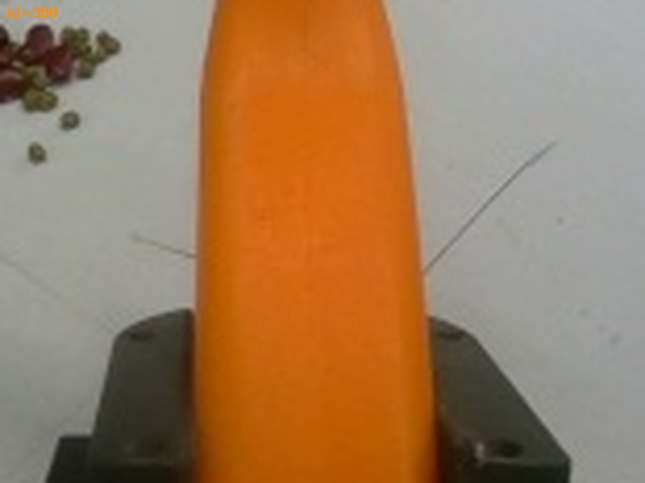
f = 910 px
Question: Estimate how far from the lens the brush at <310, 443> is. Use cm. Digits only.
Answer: 8.0

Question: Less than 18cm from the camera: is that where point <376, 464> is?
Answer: Yes

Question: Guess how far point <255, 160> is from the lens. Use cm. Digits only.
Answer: 9.4

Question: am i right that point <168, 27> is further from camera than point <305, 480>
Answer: Yes

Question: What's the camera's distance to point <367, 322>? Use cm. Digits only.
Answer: 8.6

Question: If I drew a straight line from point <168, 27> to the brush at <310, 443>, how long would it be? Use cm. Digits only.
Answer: 22.3

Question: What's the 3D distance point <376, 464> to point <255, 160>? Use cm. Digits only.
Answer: 3.4

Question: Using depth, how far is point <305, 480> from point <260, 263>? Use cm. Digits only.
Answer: 2.2

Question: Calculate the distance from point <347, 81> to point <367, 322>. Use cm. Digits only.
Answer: 2.8

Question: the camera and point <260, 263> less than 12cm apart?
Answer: Yes

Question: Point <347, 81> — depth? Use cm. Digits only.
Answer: 9.9

